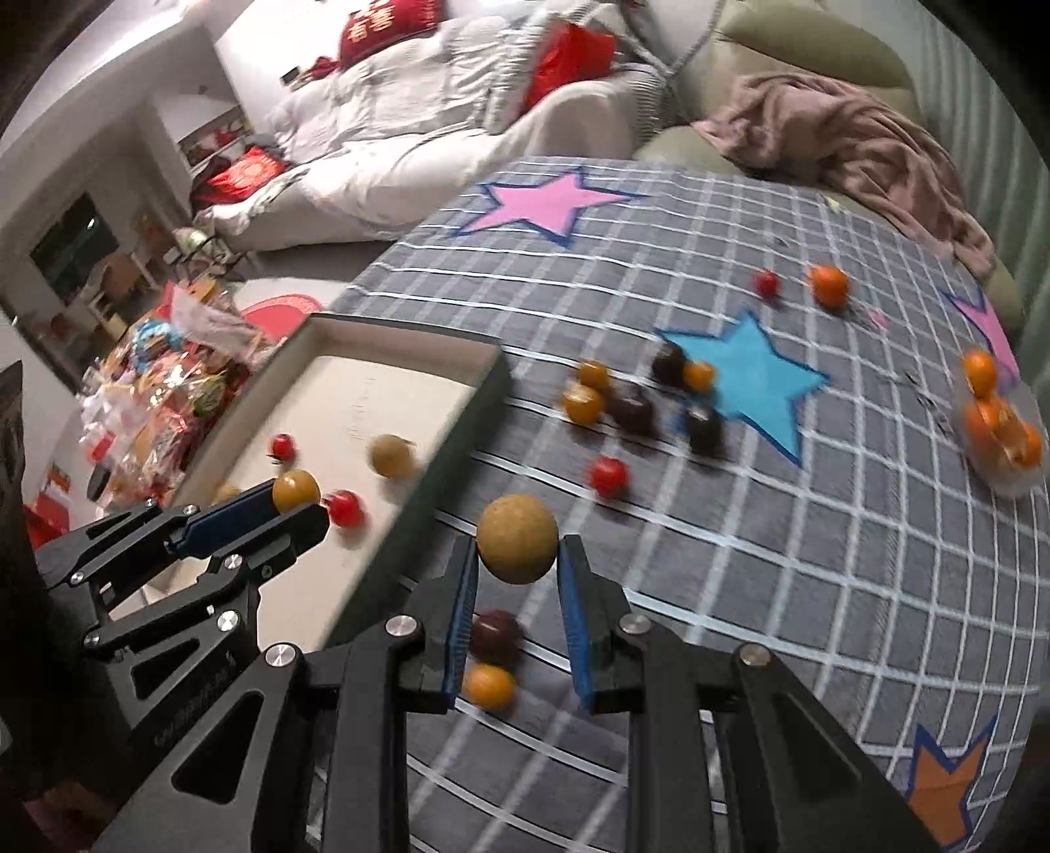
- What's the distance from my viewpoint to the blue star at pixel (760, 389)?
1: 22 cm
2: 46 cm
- 1
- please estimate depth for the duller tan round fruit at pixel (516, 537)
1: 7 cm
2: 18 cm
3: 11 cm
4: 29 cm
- 3
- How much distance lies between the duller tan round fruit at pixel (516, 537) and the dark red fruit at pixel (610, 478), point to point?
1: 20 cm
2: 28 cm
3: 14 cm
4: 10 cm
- 4
